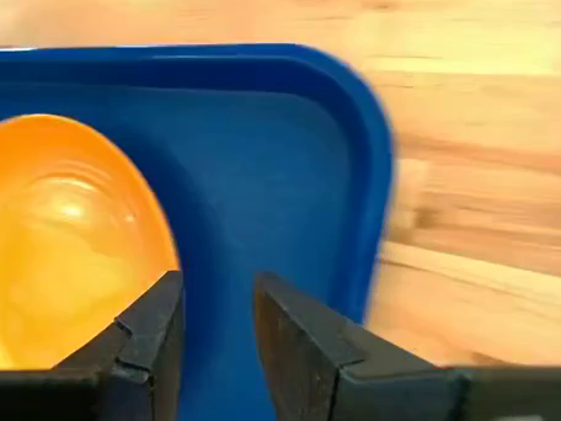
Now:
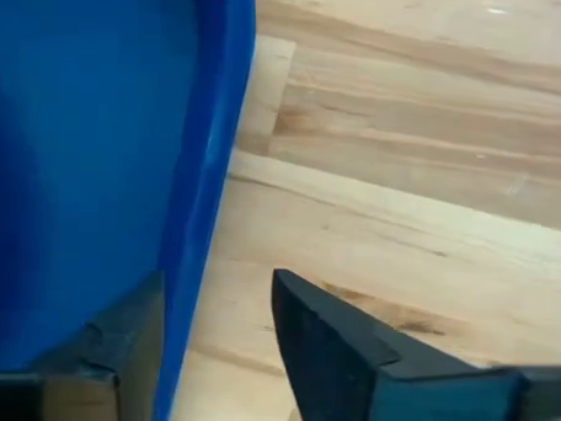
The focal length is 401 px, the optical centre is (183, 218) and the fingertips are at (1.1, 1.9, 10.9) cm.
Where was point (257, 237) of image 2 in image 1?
[408, 309]
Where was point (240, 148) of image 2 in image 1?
[386, 239]
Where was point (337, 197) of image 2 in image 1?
[476, 277]
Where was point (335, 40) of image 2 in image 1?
[463, 158]
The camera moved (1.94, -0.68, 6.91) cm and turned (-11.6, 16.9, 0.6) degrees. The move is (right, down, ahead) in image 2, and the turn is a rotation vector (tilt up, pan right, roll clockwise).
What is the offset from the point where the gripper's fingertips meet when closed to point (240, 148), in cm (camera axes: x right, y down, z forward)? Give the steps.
In image 1: (386, 239)
Lens distortion: small, but the shift is too small to rely on once the turn is undone
Depth by eye: about 15.9 cm
Right of the camera = (x - centre x) * depth / focal length = (240 - 183) * 15.9 / 401 = 2.3 cm
Down from the camera = (y - centre y) * depth / focal length = (148 - 218) * 15.9 / 401 = -2.8 cm
Offset = (right, down, depth) - fingertips = (2.3, -2.8, 15.9) - (1.1, 1.9, 10.9) = (1.2, -4.7, 5.0) cm
If I closed now, would that point be between the fingertips? no
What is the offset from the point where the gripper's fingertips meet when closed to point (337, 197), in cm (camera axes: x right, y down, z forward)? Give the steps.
In image 1: (476, 277)
Lens distortion: small, but the shift is too small to rely on once the turn is undone
Depth by eye: about 15.8 cm
Right of the camera = (x - centre x) * depth / focal length = (337 - 183) * 15.8 / 401 = 6.1 cm
Down from the camera = (y - centre y) * depth / focal length = (197 - 218) * 15.8 / 401 = -0.8 cm
Offset = (right, down, depth) - fingertips = (6.1, -0.8, 15.8) - (1.1, 1.9, 10.9) = (5.0, -2.7, 4.9) cm
If I closed now, would that point be between the fingertips? no
